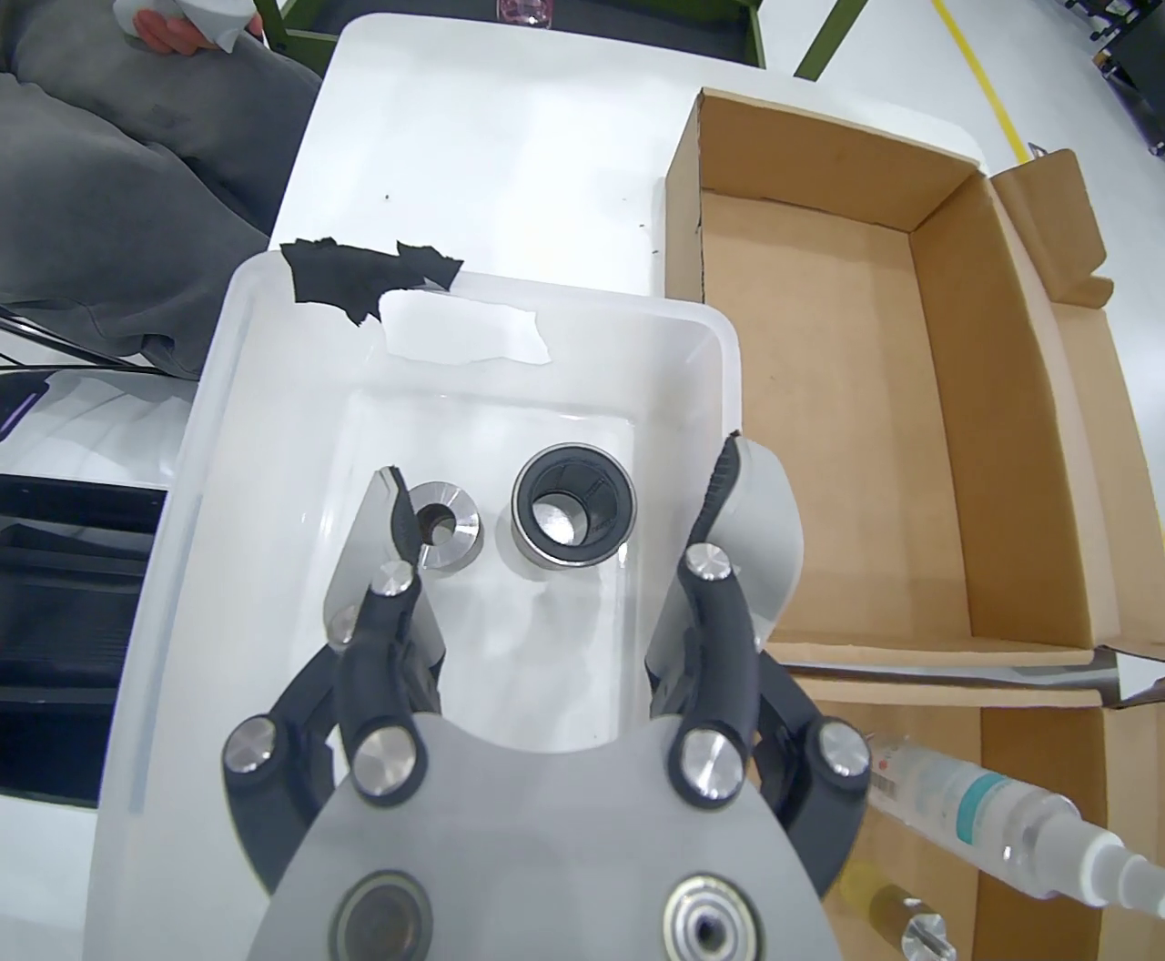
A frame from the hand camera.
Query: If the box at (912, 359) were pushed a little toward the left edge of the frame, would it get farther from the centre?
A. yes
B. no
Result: B.
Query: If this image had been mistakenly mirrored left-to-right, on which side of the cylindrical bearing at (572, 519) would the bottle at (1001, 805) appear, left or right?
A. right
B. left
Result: B.
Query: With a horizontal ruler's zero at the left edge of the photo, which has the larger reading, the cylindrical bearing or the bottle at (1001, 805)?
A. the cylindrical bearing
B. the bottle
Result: B.
